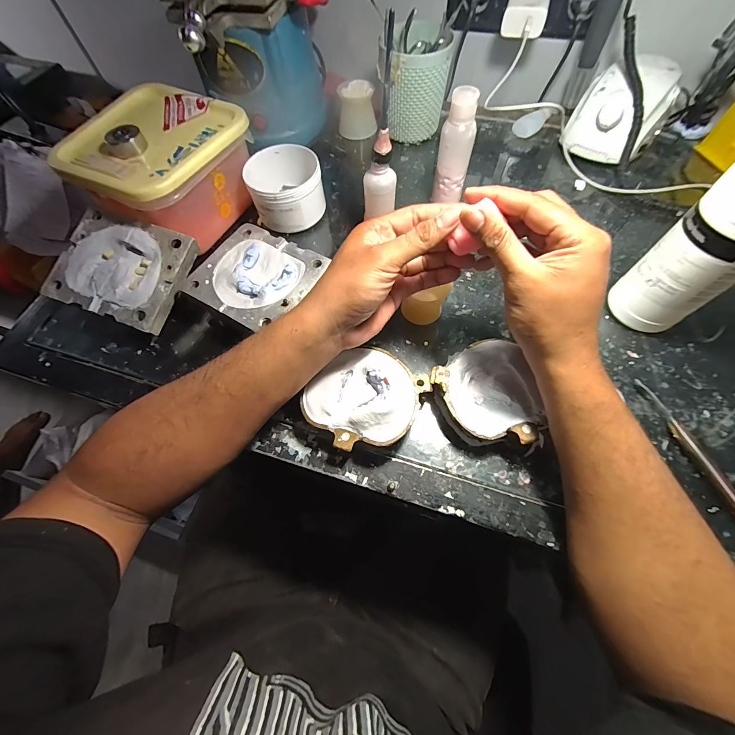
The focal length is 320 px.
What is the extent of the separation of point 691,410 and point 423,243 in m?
0.306

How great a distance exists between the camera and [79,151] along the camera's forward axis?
0.357m

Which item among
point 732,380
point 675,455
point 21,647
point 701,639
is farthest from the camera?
point 732,380

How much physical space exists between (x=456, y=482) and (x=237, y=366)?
20.9 centimetres

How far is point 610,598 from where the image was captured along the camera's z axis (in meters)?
0.217

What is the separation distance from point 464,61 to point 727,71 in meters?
0.337

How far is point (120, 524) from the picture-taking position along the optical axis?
0.247m

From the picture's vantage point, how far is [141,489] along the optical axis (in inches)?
9.75

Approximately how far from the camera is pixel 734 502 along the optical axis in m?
0.265

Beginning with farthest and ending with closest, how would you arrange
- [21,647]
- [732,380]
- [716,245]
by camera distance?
[732,380] → [716,245] → [21,647]

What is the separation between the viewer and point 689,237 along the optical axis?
0.265 metres

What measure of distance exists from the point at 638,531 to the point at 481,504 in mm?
105

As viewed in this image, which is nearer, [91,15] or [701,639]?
[701,639]

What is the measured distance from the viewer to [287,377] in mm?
260

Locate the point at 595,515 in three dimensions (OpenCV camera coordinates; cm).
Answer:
(15.6, 10.1, 22.3)

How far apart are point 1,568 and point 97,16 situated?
102.6 cm

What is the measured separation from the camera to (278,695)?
216 mm

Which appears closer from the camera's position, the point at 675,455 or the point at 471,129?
the point at 675,455

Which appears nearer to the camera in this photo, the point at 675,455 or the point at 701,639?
the point at 701,639

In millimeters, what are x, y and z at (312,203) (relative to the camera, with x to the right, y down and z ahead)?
(-70, -207, 406)

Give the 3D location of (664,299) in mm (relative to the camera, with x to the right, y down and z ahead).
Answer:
(274, -63, 301)

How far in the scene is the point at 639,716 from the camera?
0.199m

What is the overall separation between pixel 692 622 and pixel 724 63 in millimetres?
624
